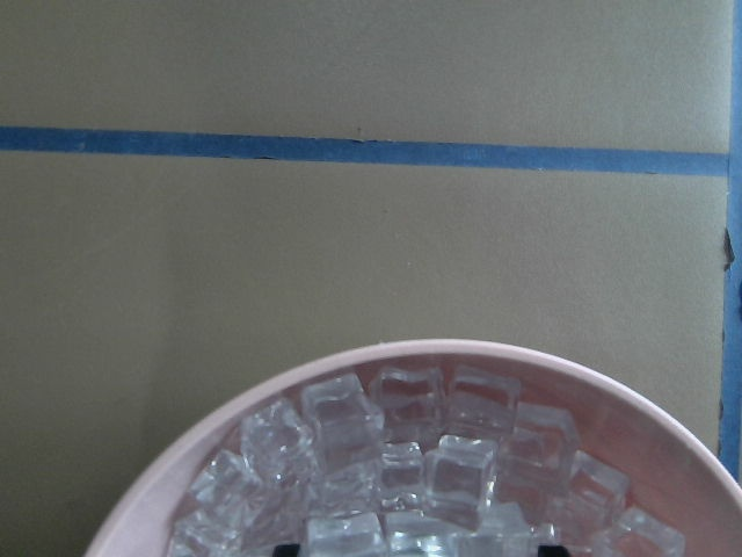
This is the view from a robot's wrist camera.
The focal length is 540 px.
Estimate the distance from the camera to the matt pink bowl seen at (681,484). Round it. 6 in.
